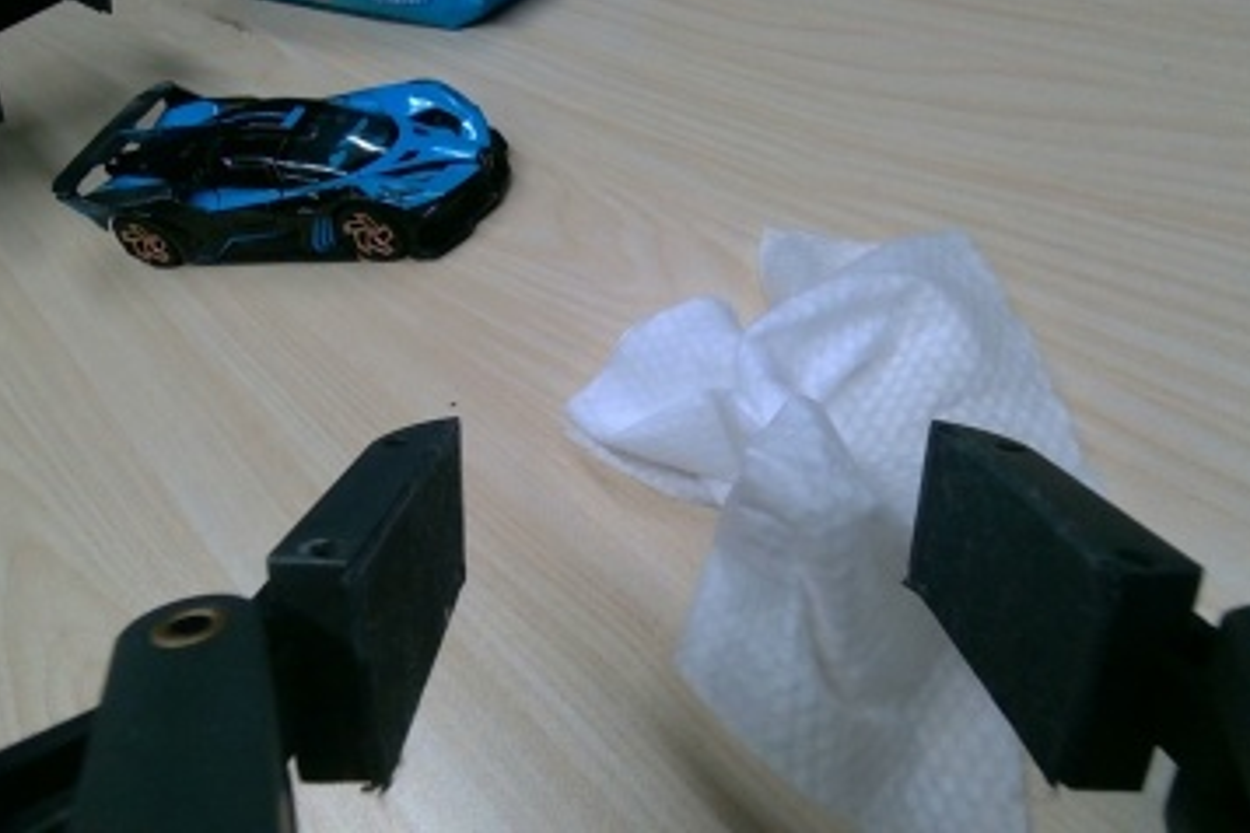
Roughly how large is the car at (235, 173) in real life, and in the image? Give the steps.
Actual span ≈ 15.3 cm
Endpoints: (61, 173), (509, 173)
Apparent span = 509 − 61 = 448 px
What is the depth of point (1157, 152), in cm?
20.2
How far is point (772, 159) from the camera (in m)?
0.235
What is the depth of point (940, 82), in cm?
24.2
